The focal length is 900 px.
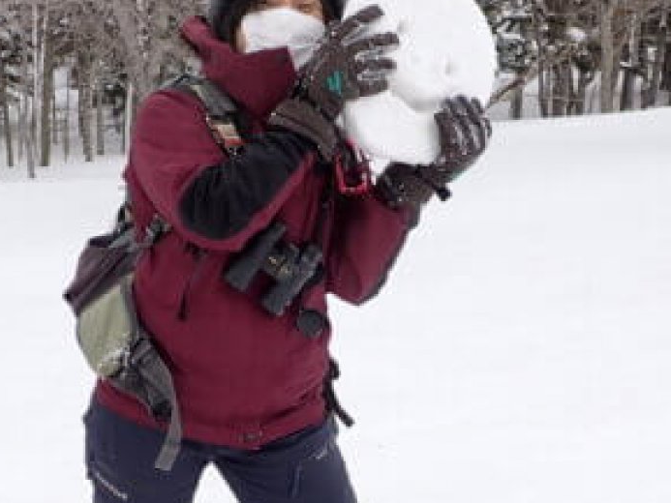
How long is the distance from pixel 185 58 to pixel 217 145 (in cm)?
1801

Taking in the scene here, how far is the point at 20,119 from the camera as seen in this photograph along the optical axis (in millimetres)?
29412

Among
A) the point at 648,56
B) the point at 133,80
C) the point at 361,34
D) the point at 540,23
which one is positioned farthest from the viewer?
the point at 648,56

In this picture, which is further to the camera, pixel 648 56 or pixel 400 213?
pixel 648 56

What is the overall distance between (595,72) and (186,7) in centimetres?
1943

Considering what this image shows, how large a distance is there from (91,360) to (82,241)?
313 inches

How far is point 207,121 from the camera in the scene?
1.73 metres

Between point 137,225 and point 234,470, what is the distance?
1.91 feet

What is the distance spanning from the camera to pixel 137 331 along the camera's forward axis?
1821 mm

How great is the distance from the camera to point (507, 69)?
30.2m

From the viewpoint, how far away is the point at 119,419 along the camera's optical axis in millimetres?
1901

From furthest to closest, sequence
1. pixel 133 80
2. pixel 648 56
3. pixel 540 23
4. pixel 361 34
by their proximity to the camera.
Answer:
pixel 648 56
pixel 540 23
pixel 133 80
pixel 361 34

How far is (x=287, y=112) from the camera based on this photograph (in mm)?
1676

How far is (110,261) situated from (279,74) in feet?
1.78

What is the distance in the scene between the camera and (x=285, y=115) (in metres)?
1.67

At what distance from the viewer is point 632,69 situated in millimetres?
27520

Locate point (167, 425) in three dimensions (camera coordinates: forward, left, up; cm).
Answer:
(186, 36, -37)

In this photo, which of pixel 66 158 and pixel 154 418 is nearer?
pixel 154 418

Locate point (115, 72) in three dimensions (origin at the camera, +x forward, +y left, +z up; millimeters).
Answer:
(29436, 7316, 5950)

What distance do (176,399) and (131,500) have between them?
0.28m

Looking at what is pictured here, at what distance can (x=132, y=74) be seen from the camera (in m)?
14.9

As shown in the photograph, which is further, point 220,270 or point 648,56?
point 648,56

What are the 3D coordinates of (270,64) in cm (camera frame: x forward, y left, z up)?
(180, 13, 37)
